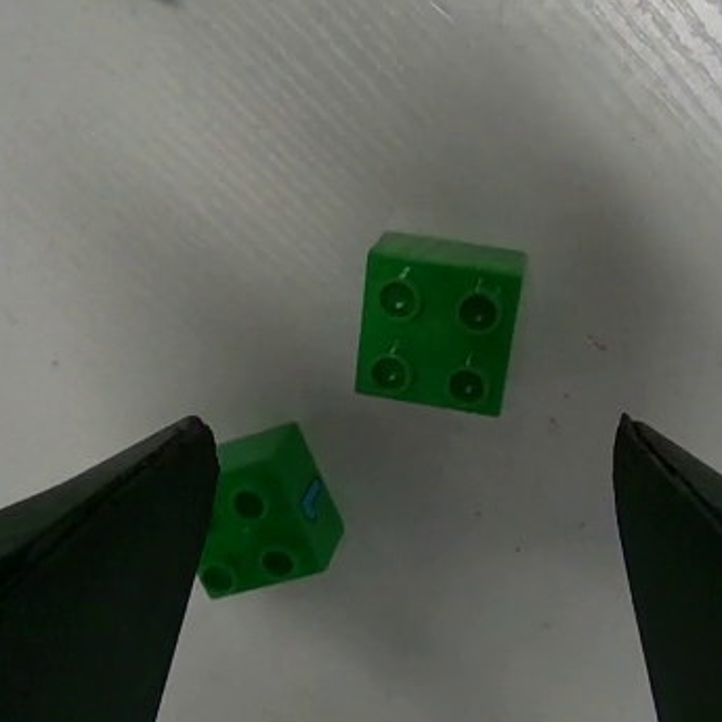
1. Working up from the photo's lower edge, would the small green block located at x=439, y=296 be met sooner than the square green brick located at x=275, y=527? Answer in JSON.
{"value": "no"}
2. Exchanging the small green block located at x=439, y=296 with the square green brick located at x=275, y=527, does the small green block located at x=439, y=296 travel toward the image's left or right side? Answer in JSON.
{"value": "left"}
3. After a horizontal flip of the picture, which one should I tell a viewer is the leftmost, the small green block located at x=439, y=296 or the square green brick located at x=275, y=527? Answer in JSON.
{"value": "the small green block"}
